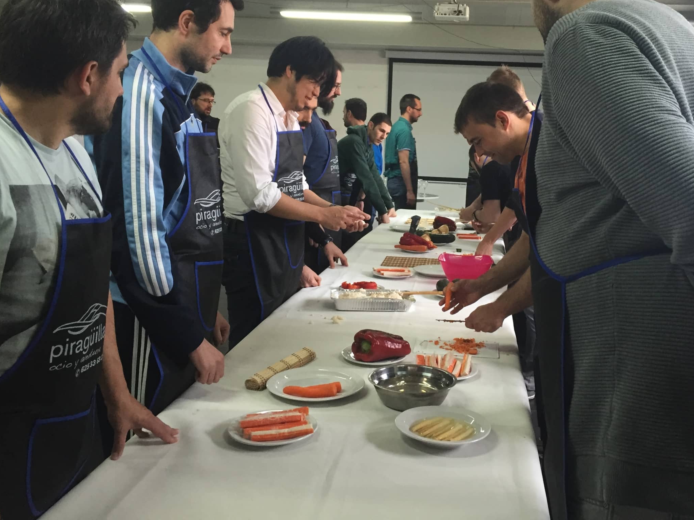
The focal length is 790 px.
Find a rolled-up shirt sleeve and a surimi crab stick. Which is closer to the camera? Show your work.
Rolled-up shirt sleeve: at (253, 156), depth ≈ 294.6 cm
Surimi crab stick: at (272, 427), depth ≈ 159.8 cm
Depths: 159.8 < 294.6
Answer: surimi crab stick
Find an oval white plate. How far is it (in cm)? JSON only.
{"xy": [313, 379], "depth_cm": 187.0}
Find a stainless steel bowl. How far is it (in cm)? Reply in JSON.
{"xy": [411, 385], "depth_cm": 186.1}
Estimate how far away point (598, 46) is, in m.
1.409
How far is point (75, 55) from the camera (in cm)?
159.2
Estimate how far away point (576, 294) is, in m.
1.508
